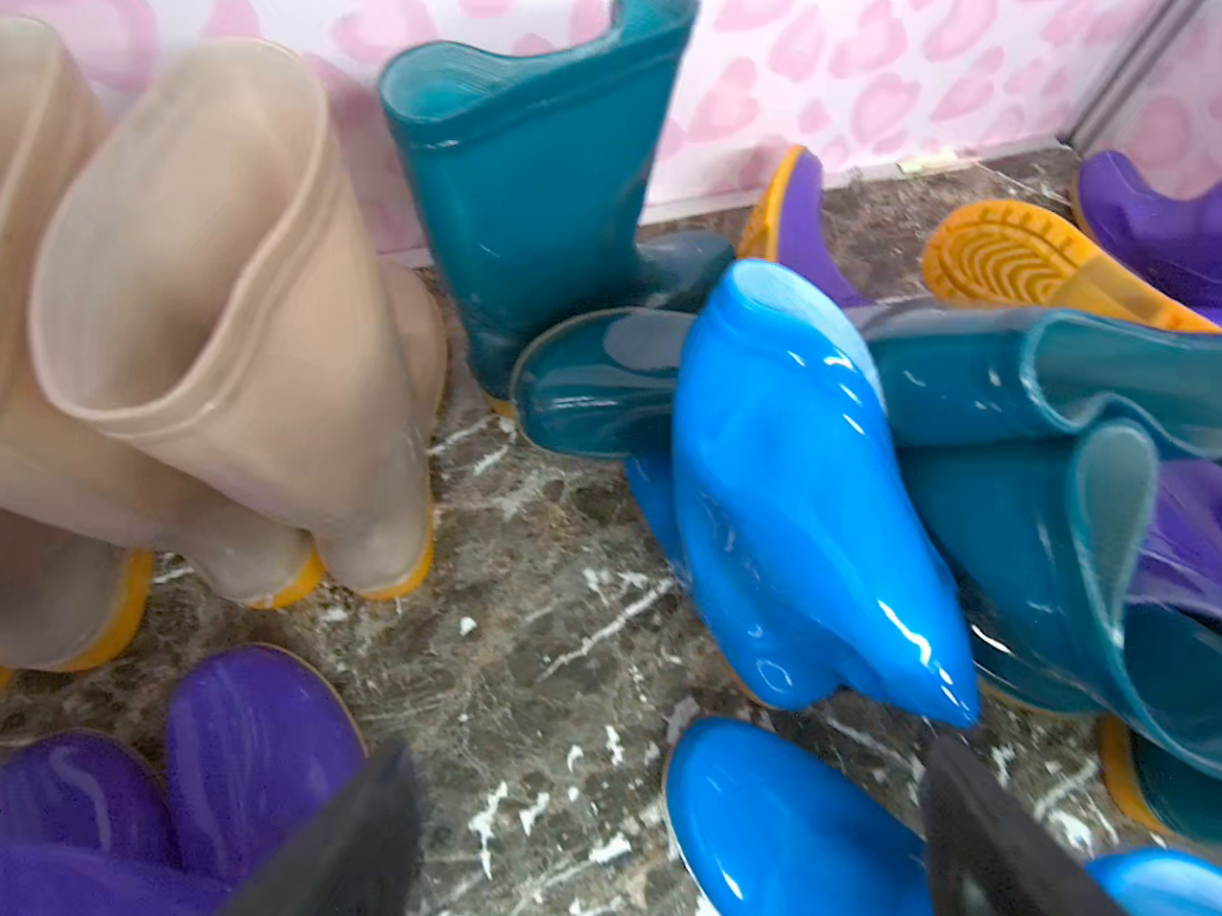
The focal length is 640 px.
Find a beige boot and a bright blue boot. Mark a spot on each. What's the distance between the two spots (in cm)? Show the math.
Beige boot: pixel (217, 186), depth ≈ 26.9 cm
Bright blue boot: pixel (817, 574), depth ≈ 25.4 cm
Gap in the image plane ≈ 28.8 cm
Depth gap = 26.9 − 25.4 = 1.5 cm
Straight-line distance = √(gap in the image plane² + depth gap²) = √(28.8² + 1.5²) = 28.8 cm
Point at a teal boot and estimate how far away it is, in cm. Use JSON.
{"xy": [524, 138], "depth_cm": 28.5}
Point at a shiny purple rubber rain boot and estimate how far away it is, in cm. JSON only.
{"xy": [76, 789], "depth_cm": 32.1}
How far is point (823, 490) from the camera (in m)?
0.249
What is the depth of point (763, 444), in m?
0.256
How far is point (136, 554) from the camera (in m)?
0.396
